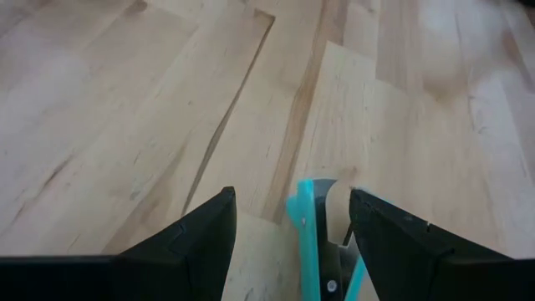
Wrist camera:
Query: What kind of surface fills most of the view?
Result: A light wooden surface
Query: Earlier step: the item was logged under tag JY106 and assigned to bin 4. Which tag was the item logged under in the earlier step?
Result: JY106
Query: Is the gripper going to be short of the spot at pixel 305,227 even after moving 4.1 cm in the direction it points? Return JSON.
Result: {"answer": false}
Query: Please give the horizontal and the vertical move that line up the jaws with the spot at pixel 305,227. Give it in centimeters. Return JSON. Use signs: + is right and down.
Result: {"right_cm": 0.8, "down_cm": 2.7}
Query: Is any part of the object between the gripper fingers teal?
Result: Yes, part of it is teal
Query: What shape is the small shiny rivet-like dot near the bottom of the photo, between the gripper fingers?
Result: Round
